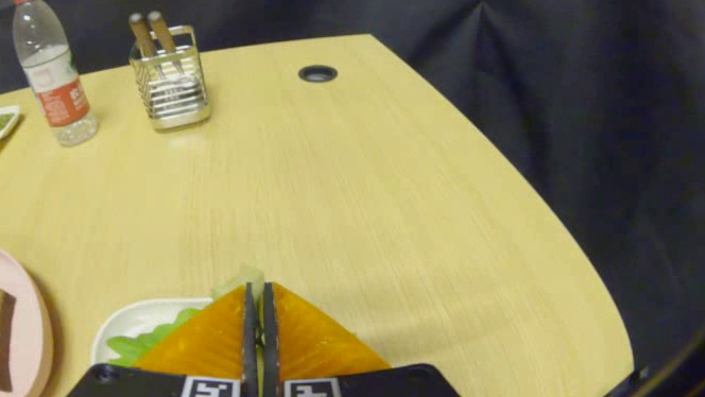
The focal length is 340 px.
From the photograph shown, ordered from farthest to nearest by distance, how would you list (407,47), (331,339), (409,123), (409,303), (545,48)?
(407,47) > (545,48) > (409,123) > (409,303) > (331,339)

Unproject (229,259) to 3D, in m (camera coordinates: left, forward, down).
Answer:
(0.090, 0.245, 0.056)

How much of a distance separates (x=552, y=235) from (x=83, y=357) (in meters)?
0.39

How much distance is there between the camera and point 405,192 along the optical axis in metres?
0.31

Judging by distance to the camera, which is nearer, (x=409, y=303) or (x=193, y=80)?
(x=409, y=303)

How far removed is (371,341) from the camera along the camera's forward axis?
210 millimetres

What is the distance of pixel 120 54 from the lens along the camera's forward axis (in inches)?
20.69

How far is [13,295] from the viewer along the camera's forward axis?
0.16 meters

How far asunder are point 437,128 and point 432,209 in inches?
5.29

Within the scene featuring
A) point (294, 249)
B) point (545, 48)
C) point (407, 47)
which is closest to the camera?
point (294, 249)

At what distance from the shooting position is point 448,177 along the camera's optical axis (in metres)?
0.32

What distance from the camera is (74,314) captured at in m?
0.18

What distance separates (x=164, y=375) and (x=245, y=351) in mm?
31

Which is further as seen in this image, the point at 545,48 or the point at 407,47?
the point at 407,47

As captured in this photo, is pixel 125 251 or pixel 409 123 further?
pixel 409 123

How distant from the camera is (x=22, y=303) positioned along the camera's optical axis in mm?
159

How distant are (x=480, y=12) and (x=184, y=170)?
74.0 cm

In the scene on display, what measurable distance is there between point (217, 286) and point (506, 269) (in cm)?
22.2

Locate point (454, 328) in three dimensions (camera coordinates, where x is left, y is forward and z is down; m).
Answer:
(-0.077, 0.218, 0.107)

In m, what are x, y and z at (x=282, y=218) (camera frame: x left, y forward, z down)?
(0.056, 0.278, 0.019)

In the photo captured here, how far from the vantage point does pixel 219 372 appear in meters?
0.08

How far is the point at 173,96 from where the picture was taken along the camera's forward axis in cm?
32.7

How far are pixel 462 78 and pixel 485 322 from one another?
0.73m
